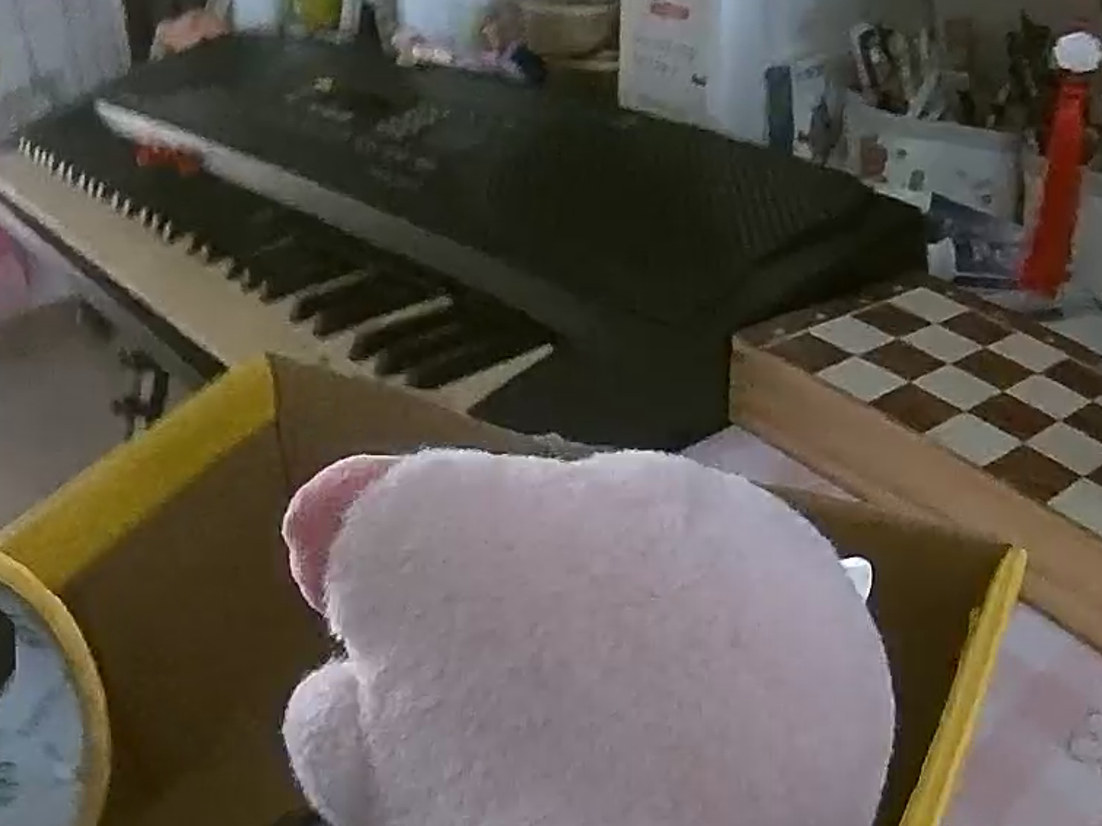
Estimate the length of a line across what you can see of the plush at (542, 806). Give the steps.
Actual span ~ 6.0 cm
Edge pixels: (306, 796), (873, 820)
Span in pixels = sqrt((873 - 306)**2 + (820 - 796)**2) = 568 px
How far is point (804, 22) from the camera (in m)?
0.697
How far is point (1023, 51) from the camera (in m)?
0.595
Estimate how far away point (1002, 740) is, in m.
0.353
